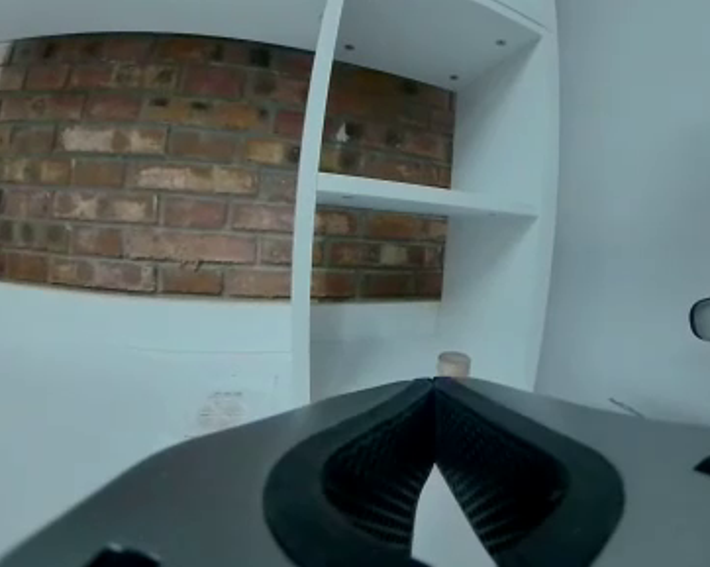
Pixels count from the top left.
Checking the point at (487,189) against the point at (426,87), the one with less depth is the point at (487,189).
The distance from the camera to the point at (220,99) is 45.9 cm.
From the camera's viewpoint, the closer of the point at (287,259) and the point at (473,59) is the point at (473,59).
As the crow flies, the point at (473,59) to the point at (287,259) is 46.2 cm.
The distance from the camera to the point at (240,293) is 54.0 cm.
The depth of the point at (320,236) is 55.3 cm.
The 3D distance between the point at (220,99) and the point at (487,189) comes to 48.5 cm.
